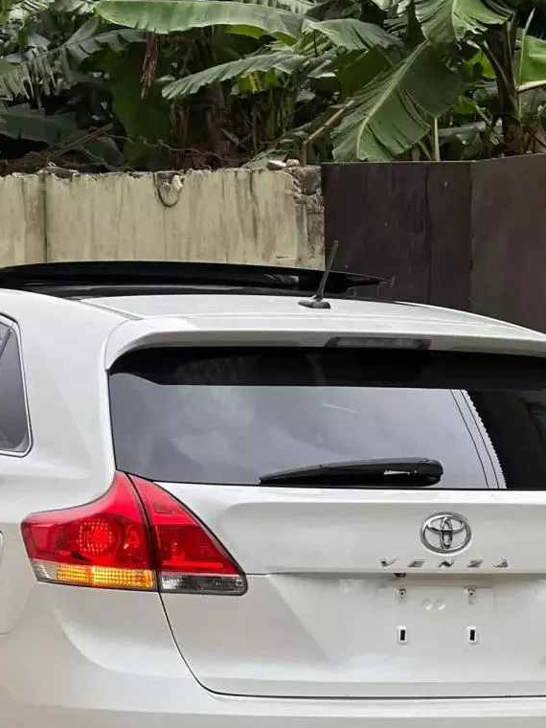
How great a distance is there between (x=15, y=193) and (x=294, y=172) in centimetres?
414

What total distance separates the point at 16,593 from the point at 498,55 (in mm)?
8142

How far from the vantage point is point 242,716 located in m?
5.48

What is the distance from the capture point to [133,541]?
5559 millimetres

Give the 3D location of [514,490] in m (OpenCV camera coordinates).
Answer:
(0.59, 0.31, 5.86)

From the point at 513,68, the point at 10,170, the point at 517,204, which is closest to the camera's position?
the point at 517,204

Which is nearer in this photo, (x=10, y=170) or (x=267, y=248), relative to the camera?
(x=267, y=248)

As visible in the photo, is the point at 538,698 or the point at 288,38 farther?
the point at 288,38

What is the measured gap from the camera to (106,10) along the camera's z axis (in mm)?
14088

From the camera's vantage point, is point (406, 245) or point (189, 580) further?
point (406, 245)

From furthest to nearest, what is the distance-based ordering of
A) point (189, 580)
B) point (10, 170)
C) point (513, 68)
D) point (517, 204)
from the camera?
point (10, 170), point (513, 68), point (517, 204), point (189, 580)

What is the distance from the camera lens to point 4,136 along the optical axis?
1878 centimetres

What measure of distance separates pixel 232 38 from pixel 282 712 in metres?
10.9

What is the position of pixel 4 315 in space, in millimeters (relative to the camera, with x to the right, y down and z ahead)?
(-736, -132, 6570)

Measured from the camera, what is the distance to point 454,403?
6.04 meters

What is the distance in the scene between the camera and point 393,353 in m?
6.04

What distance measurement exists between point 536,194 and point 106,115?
8.02 metres

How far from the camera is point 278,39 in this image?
15.0m

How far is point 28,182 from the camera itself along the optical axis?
15.6m

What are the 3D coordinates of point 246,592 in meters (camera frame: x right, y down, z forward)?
(-0.06, 0.52, 5.55)

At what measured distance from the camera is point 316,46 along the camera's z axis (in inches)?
552

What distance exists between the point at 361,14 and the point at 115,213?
6.40 feet

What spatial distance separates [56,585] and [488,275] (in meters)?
5.64
